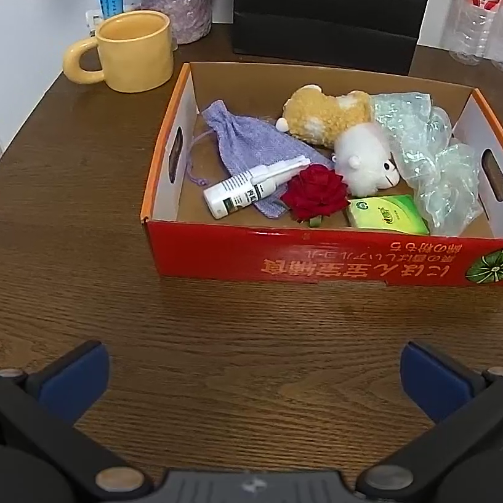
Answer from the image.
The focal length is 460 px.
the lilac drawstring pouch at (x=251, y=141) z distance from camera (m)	0.457
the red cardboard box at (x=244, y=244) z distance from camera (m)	0.335
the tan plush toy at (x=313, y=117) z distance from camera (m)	0.448
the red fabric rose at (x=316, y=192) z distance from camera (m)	0.405
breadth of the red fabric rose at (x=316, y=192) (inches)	2.2
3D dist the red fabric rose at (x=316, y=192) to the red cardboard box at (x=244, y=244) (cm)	10.3
